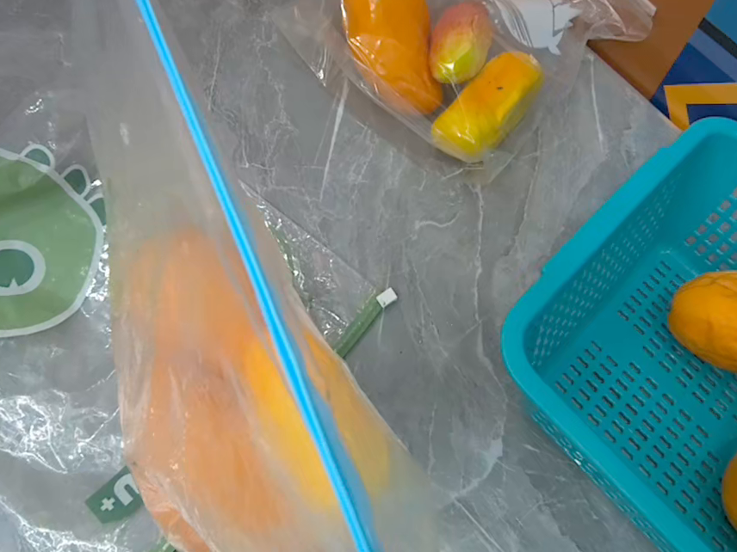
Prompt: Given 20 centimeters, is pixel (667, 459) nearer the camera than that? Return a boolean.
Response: false

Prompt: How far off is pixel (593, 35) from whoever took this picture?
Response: 55.7 centimeters

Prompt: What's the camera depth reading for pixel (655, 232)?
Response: 45.3 centimeters

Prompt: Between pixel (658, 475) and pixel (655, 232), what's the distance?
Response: 17.4 centimeters

